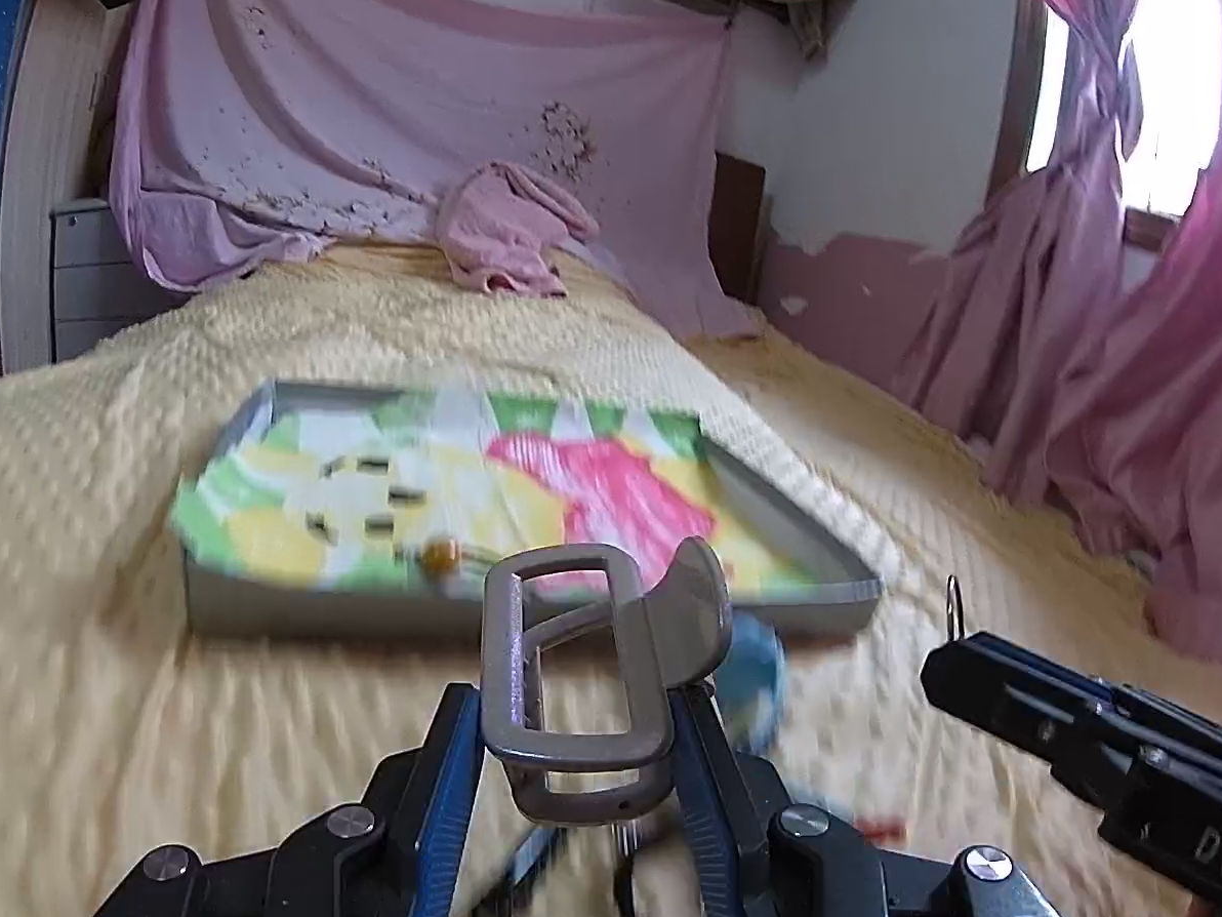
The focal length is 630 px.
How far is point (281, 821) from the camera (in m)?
0.162
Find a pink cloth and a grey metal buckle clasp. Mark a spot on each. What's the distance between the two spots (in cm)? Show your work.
Pink cloth: pixel (303, 98), depth ≈ 113.3 cm
Grey metal buckle clasp: pixel (674, 635), depth ≈ 12.3 cm
Gap in the image plane ≈ 127.2 cm
Depth gap = 113.3 − 12.3 = 101.0 cm
Straight-line distance = √(gap in the image plane² + depth gap²) = √(127.2² + 101.0²) = 162.4 cm
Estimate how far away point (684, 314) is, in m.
1.502
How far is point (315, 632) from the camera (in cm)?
22.1
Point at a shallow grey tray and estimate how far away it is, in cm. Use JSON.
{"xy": [223, 603], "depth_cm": 20.6}
